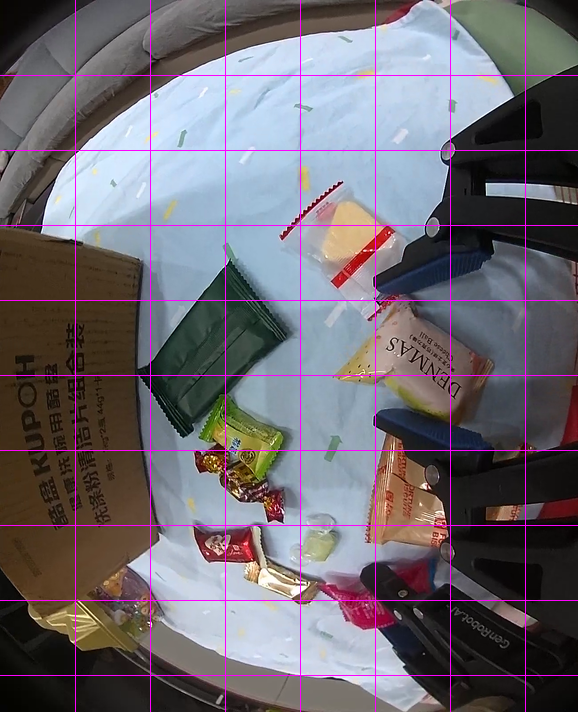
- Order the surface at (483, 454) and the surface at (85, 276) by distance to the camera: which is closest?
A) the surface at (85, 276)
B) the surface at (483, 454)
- B)
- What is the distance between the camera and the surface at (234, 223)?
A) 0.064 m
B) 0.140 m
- B)
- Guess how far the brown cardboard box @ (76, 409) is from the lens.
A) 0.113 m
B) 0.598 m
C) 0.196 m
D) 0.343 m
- A)
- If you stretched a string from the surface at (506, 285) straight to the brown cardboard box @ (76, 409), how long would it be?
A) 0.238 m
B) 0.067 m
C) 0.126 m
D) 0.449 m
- A)
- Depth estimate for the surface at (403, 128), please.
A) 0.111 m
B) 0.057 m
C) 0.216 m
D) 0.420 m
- A)
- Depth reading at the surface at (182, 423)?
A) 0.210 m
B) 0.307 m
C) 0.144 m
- C)
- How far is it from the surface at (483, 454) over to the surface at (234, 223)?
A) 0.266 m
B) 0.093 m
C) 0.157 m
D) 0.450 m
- C)
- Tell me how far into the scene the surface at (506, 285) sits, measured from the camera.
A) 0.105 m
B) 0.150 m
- A)
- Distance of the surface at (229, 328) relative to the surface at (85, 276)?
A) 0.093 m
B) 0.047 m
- A)
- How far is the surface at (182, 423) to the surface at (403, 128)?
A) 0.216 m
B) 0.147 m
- A)
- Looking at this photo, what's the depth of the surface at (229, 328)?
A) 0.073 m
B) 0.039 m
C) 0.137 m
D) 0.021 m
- C)
